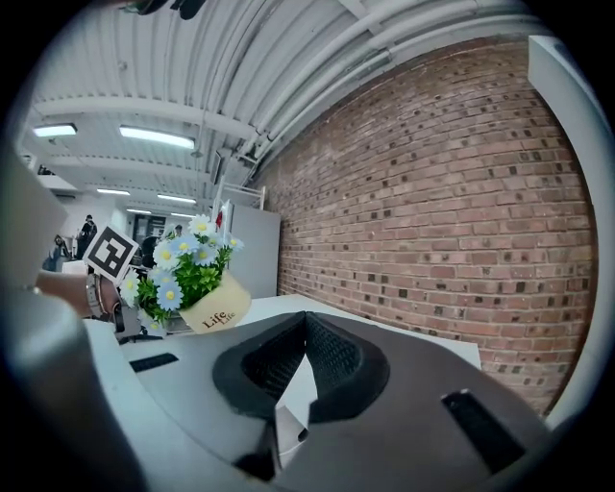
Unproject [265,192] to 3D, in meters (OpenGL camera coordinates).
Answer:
(-0.623, 0.755, -2.039)

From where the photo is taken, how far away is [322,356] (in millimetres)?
81

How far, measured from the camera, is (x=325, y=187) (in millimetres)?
1094

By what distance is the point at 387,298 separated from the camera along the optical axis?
0.674 meters

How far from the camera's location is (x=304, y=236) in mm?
1257

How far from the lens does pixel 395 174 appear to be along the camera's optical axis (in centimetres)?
67.9

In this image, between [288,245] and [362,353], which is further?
[288,245]

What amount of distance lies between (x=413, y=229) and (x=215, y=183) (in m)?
3.555

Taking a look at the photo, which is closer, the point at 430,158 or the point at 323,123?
the point at 430,158

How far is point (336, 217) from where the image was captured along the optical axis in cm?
98.9

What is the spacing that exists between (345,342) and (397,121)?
3.640 feet

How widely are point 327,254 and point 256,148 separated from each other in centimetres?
189.4

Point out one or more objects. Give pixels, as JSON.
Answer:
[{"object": "pot", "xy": [213, 310]}]

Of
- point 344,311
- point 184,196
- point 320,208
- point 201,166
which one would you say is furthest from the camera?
point 184,196

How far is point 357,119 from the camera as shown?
863 mm

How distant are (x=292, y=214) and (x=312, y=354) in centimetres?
139.5

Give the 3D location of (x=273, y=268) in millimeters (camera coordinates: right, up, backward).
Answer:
(-344, -249, -1418)

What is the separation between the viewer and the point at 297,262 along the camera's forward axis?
130.3cm
